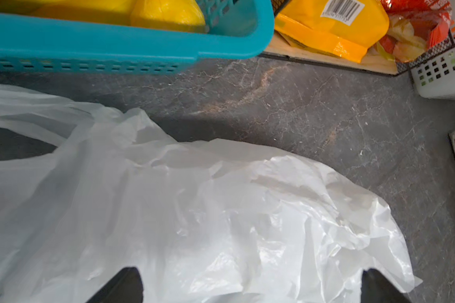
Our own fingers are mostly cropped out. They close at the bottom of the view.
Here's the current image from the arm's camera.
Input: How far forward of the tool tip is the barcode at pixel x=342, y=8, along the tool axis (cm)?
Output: The barcode at pixel x=342, y=8: 21.9 centimeters.
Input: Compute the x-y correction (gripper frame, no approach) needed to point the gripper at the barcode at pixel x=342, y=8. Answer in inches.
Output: The alignment correction needed for the barcode at pixel x=342, y=8 in the gripper's own frame is 3.7 inches right and 2.9 inches up.
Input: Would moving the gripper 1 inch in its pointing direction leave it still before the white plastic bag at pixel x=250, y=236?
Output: Yes.
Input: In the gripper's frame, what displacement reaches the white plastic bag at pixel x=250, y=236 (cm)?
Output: Go 0.3 centimeters right, 5.4 centimeters down and 7.3 centimeters forward.
